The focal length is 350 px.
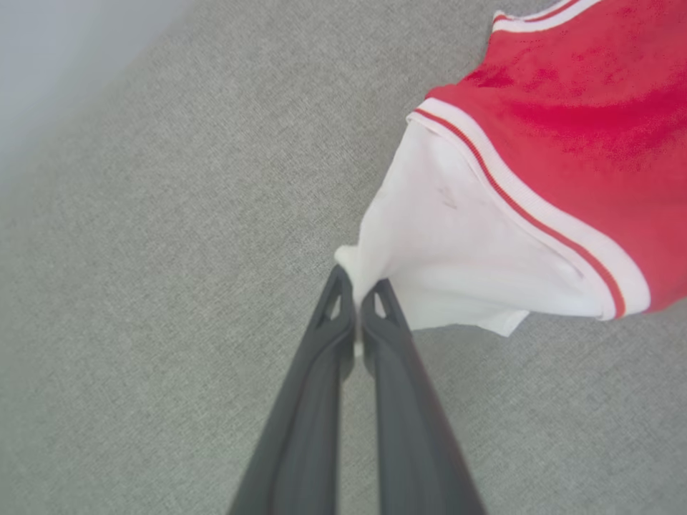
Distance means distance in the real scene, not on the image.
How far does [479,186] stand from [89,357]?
0.256m

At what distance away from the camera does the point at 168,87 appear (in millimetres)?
250

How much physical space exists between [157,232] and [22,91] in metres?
0.325

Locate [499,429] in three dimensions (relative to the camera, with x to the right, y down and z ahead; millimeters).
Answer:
(79, 87, 171)

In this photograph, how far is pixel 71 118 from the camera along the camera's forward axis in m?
0.279

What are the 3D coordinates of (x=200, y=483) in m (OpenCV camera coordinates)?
(-0.081, 0.129, 0.205)

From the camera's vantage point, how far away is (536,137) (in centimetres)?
16.2

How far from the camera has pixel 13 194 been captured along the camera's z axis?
28.3 cm

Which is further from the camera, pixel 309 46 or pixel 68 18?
pixel 68 18

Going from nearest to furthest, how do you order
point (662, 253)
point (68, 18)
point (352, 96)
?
point (662, 253)
point (352, 96)
point (68, 18)

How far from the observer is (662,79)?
155mm

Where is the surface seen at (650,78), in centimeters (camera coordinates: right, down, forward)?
(15.7, -9.2, 15.6)

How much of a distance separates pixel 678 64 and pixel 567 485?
22.4 centimetres

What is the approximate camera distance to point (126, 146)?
9.90 inches

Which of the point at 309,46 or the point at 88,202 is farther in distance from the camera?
the point at 88,202

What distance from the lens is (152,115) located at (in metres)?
0.249

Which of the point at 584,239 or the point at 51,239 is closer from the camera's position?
the point at 584,239

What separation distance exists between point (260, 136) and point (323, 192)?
5.7cm

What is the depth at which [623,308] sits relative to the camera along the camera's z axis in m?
0.143

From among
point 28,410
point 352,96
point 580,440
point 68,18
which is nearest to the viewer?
point 580,440

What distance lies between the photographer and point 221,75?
0.237 m

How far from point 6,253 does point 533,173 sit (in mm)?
364

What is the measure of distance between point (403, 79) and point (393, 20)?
0.139 ft
